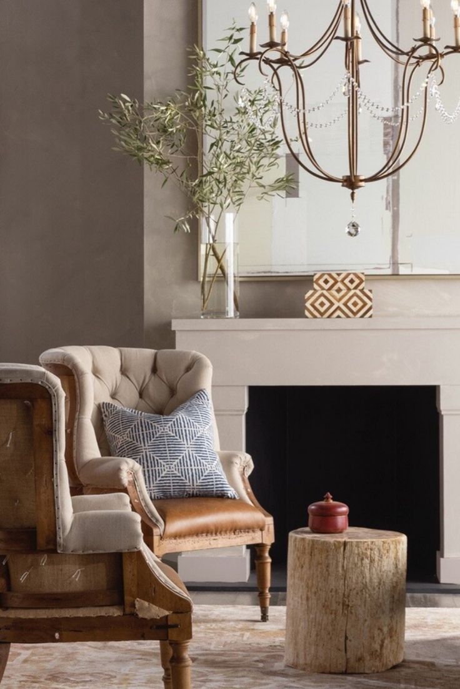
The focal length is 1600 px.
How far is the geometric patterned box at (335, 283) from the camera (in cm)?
723.5
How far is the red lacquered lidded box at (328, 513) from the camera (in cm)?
499.2
